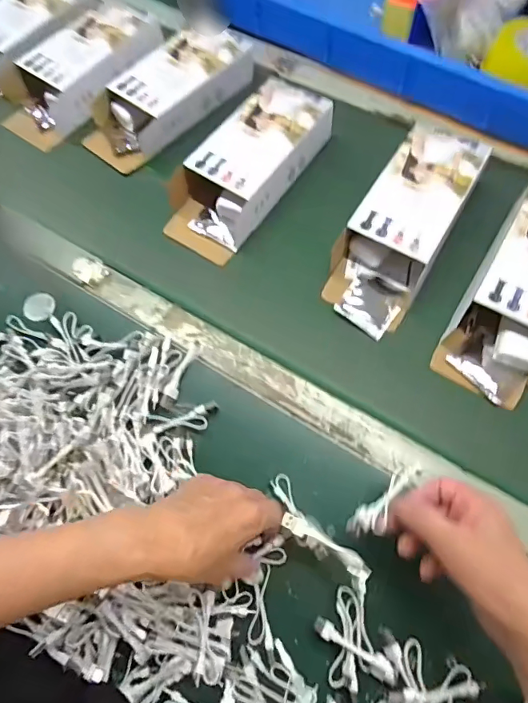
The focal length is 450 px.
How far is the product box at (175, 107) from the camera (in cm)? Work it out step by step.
Opposite edges: (90, 152), (237, 39)
Physical span ≈ 25.7 cm
Span in pixels = √((237 - 90)² + (152 - 39)²) = 185 px
Depth = focal length × physical span / span in pixels = 450 × 25.7 / 185 = 62.5 cm
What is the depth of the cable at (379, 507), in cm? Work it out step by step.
Opposite edges: (347, 532), (419, 468)
Physical span ≈ 7.9 cm
Span in pixels = √((419 - 347)² + (532 - 468)²) = 96 px
Depth = focal length × physical span / span in pixels = 450 × 7.9 / 96 = 37.0 cm
